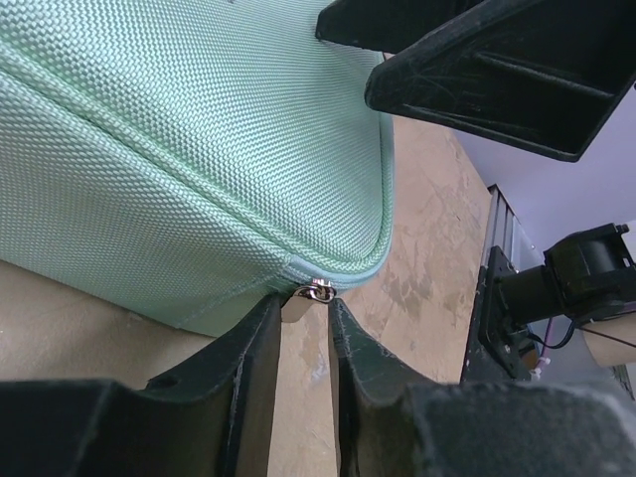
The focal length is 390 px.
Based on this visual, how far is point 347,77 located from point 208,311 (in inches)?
5.18

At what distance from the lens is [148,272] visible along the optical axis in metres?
0.14

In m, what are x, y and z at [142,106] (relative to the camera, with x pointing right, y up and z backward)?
(-0.048, 0.035, -0.101)

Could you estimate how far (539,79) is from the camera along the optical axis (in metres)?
0.13

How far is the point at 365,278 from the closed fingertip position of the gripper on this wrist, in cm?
2.6

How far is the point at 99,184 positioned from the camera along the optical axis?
4.12 inches

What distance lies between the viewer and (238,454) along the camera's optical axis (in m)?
0.08

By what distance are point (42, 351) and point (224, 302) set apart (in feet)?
0.23

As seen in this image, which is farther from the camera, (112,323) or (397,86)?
(112,323)

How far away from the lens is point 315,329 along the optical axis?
25.2cm

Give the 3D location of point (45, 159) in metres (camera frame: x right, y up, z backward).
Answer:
(-0.073, 0.021, -0.099)

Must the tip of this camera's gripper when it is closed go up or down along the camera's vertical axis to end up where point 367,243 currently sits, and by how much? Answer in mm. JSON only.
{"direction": "up", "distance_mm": 24}

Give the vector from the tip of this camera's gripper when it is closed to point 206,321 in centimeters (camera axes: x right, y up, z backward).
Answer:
(-4.5, -1.1, -2.4)

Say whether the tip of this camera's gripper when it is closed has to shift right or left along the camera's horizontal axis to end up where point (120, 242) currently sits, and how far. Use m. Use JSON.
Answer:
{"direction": "left", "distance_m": 0.059}

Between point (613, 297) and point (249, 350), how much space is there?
432 millimetres

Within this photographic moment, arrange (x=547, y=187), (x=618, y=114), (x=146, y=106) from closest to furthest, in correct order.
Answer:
1. (x=146, y=106)
2. (x=618, y=114)
3. (x=547, y=187)

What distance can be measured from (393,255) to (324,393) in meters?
0.16

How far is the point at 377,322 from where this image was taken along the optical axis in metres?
0.30

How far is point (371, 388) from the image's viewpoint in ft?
0.22

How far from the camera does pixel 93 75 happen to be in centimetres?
9.4

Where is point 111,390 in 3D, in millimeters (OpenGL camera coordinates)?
(-21, -15, -38)

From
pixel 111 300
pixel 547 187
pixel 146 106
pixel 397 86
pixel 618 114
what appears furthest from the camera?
pixel 547 187

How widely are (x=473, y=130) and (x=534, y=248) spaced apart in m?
0.70

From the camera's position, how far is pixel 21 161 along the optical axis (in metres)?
0.10

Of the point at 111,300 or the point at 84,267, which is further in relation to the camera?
the point at 111,300

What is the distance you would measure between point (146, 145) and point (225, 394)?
69 millimetres

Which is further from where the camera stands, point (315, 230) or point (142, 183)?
point (315, 230)
